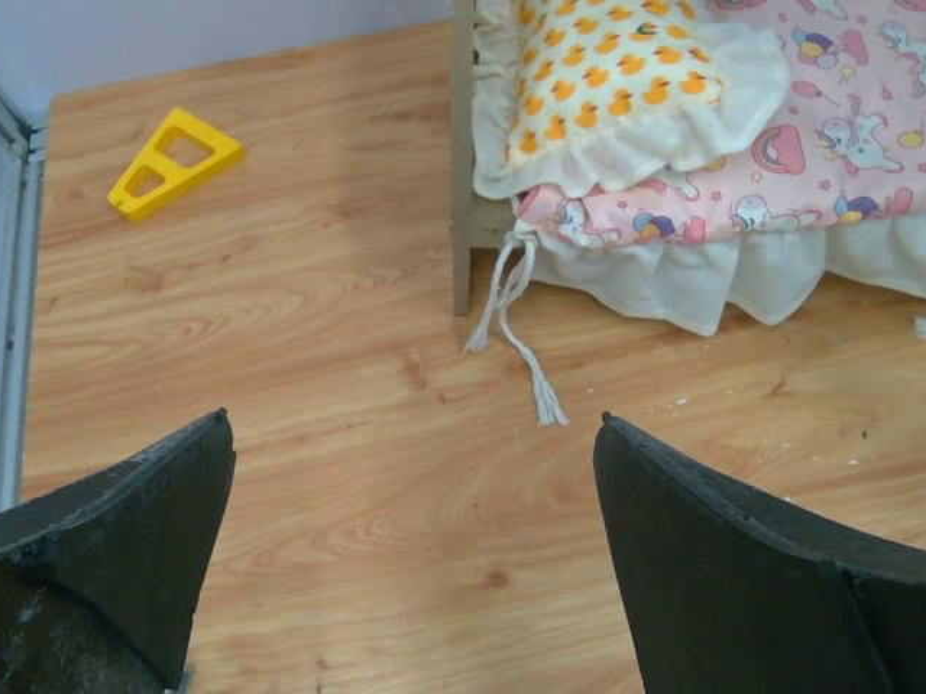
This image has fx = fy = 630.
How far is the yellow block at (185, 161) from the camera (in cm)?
63.5
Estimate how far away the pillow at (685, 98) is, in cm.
39.0
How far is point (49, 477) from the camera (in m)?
0.488
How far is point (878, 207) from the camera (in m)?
0.385
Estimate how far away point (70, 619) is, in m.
0.078
